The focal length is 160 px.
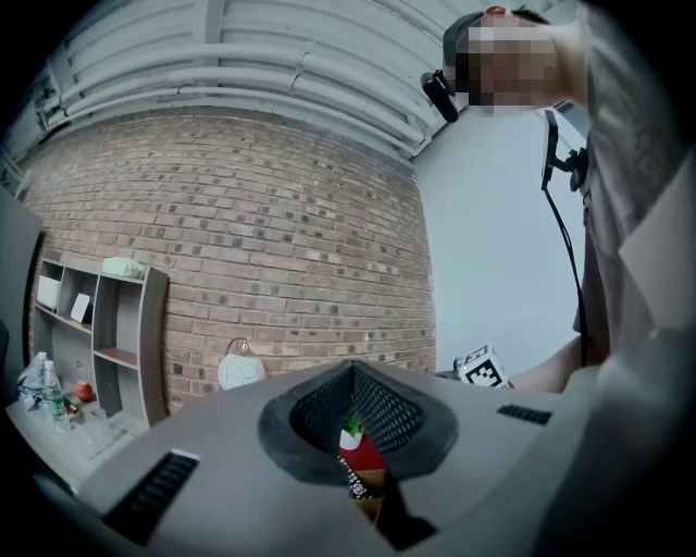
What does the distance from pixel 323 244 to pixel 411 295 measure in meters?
0.592

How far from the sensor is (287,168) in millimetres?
777

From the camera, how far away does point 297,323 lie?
2.118 feet

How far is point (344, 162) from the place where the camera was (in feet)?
3.150

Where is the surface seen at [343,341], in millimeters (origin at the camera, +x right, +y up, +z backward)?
(-20, -283, -710)

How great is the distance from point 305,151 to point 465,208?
1094 mm

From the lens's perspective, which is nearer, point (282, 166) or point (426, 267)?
point (282, 166)

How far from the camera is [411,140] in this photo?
1064mm

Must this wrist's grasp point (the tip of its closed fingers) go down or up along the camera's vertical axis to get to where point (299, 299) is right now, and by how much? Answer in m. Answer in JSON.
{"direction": "down", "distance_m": 0.037}

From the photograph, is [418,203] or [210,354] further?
[418,203]

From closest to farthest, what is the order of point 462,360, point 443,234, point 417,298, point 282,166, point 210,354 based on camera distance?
point 462,360 → point 210,354 → point 282,166 → point 417,298 → point 443,234

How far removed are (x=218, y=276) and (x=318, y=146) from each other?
0.989 metres

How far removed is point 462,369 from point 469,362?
16mm

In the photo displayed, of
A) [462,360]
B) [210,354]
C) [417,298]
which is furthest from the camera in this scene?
[417,298]

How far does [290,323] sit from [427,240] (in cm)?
107.2

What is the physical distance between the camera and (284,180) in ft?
2.469

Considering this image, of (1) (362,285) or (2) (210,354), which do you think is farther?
(1) (362,285)

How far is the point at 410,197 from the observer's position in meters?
1.174

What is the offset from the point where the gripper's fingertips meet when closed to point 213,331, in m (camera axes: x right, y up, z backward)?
(-0.512, -0.147, -0.392)

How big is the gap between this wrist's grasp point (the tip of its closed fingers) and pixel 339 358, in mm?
653

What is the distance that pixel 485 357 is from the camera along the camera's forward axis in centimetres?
21.0

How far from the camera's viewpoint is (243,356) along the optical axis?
15.16 inches

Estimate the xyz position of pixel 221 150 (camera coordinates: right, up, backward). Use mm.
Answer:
(-691, 700, -627)

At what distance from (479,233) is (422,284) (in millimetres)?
477

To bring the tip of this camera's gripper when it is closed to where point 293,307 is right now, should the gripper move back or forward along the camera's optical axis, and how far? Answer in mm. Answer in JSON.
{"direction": "forward", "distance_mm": 543}

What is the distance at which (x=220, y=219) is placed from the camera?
58.7 centimetres

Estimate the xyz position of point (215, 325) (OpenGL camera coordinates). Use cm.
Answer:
(-49.7, -18.0, -50.9)
